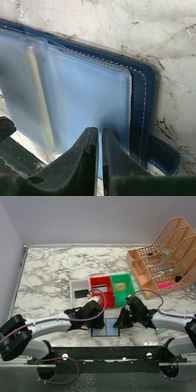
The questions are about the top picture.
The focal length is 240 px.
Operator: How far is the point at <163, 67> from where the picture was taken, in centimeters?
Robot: 10.9 cm
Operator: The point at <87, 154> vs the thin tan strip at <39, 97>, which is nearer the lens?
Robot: the point at <87, 154>
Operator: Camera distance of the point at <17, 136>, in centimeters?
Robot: 28.8 cm
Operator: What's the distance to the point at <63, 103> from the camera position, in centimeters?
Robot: 16.4 cm
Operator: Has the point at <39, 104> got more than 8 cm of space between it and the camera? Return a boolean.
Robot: true
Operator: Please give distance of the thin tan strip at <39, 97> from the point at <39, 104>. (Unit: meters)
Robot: 0.008 m
